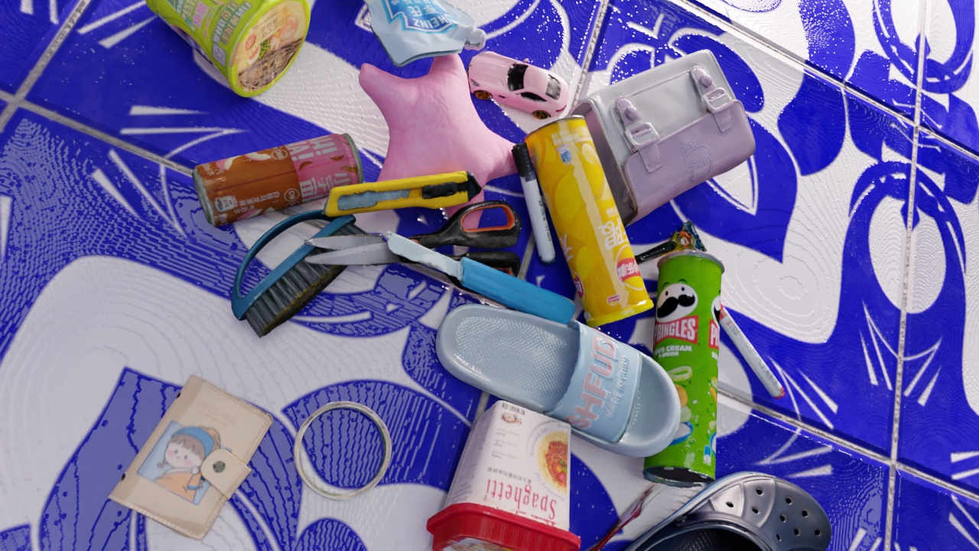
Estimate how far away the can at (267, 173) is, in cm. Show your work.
Opposite edges: (198, 198), (359, 157)
Real span across the line of sight ≈ 15.6 cm
Span in pixels = √((359 − 198)² + (198 − 157)²) = 166 px
Focal length ≈ 700 px
Distance = focal length × real span ÷ span in pixels = 700 × 15.6 ÷ 166 = 65.8 cm
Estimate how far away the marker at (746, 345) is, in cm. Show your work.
Opposite edges: (717, 309), (781, 397)
Real span across the line of sight ≈ 12.3 cm
Span in pixels = √((781 − 717)² + (397 − 309)²) = 109 px
Distance = focal length × real span ÷ span in pixels = 700 × 12.3 ÷ 109 = 79.0 cm
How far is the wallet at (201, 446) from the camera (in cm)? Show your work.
Opposite edges: (237, 397), (154, 520)
Real span across the line of sight ≈ 12.4 cm
Span in pixels = √((237 − 154)² + (520 − 397)²) = 148 px
Distance = focal length × real span ÷ span in pixels = 700 × 12.4 ÷ 148 = 58.6 cm
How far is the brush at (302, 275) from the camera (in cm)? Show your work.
Opposite edges: (238, 319), (350, 214)
Real span across the line of sight ≈ 14.1 cm
Span in pixels = √((350 − 238)² + (319 − 214)²) = 154 px
Distance = focal length × real span ÷ span in pixels = 700 × 14.1 ÷ 154 = 64.1 cm
